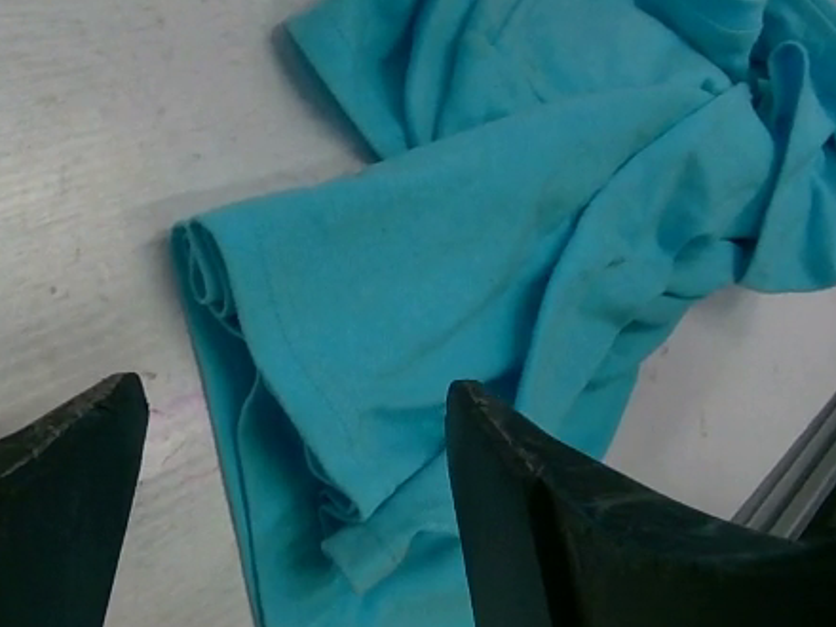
### Is it a move to the right to line the TCP up with the teal shirt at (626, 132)? Reply YES or NO.
YES

### Given the gripper's current pointing direction, how far ahead of the fingertips is the teal shirt, in mm?
approx. 154 millimeters

